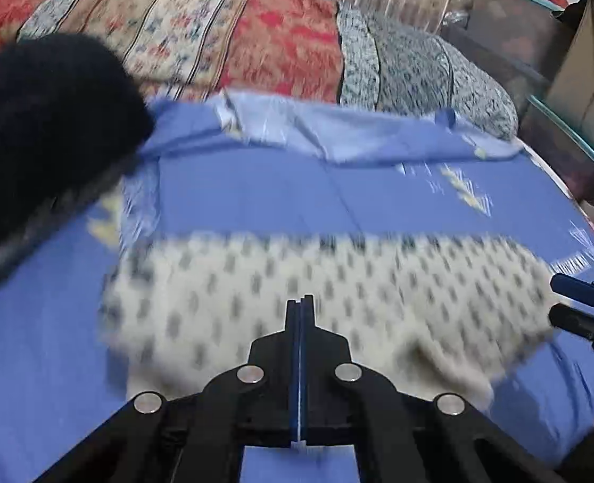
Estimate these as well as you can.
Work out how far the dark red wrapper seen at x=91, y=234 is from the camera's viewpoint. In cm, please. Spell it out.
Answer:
not visible
